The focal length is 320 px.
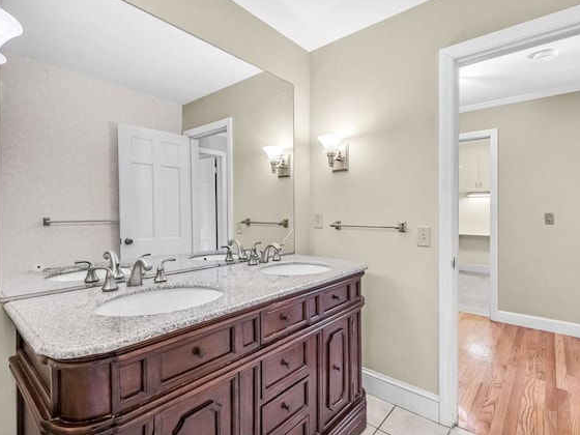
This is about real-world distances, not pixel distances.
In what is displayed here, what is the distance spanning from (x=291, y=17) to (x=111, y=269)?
1805mm

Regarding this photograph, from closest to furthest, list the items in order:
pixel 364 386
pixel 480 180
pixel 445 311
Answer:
pixel 445 311 → pixel 364 386 → pixel 480 180

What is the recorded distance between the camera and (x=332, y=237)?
89.7 inches

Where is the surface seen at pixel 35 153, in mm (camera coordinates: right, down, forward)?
(-936, -235, 1179)

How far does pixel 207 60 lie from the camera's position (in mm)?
1754

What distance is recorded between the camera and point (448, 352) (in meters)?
1.76

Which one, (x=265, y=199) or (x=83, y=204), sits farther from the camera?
(x=265, y=199)

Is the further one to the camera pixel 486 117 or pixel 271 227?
pixel 486 117

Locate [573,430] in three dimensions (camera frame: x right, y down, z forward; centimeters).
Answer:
(152, 114, 169)

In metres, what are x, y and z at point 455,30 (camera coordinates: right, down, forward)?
(0.90, -1.02, 1.73)

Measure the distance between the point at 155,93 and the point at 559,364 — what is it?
333cm

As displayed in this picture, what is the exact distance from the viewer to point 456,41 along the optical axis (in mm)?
1723

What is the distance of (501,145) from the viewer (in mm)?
3331

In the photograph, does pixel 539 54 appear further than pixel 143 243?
Yes

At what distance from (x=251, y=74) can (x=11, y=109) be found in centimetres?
123

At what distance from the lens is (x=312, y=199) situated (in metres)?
2.41

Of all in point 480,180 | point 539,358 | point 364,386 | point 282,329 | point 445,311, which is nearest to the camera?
point 282,329

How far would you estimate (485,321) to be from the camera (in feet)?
11.0

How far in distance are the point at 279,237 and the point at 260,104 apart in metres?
0.89

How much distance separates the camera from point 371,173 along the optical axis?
207 cm

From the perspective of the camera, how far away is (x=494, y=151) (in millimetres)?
3369

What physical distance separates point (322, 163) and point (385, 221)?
0.65m

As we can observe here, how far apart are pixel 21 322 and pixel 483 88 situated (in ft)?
12.2
